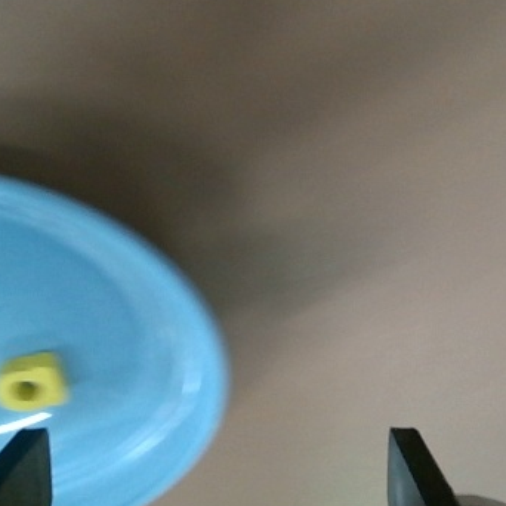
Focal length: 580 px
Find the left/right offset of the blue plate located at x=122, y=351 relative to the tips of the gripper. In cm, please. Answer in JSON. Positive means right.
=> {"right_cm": -4.3}
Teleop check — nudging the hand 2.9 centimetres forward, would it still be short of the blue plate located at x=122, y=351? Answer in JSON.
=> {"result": true}
